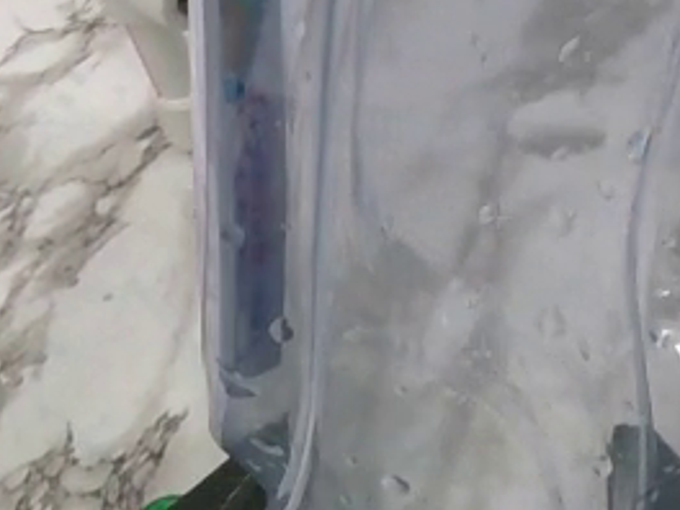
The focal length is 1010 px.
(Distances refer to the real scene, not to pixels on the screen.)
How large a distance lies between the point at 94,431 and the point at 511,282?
476mm

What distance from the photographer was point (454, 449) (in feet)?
0.291

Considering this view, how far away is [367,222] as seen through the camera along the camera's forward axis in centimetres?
8.2

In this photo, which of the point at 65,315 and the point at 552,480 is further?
the point at 65,315

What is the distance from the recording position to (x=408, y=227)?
0.268 feet

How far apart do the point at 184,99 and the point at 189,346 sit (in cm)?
13.1

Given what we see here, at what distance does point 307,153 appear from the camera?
0.081 metres

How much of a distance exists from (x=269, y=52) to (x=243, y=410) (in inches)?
1.31

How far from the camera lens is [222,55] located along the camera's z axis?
8.0cm

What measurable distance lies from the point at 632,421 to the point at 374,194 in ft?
0.099

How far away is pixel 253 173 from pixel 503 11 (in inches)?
0.93

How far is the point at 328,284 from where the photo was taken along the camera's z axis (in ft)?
0.279

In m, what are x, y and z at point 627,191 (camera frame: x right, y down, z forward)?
(0.023, -0.005, 0.078)

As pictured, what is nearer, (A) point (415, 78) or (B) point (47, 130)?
(A) point (415, 78)

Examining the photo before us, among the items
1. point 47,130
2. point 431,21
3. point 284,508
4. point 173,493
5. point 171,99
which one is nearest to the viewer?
point 431,21

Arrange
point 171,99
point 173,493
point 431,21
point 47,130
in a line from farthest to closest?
point 47,130, point 171,99, point 173,493, point 431,21

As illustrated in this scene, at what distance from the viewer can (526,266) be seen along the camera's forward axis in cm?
8.2

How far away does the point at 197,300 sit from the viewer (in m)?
0.561

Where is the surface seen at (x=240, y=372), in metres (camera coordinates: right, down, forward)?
(-0.009, 0.010, 0.092)

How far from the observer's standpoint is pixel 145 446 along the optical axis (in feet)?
1.714

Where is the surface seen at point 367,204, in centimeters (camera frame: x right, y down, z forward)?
(0.2, -0.4, 8.2)

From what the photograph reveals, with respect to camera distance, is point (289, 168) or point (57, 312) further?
point (57, 312)
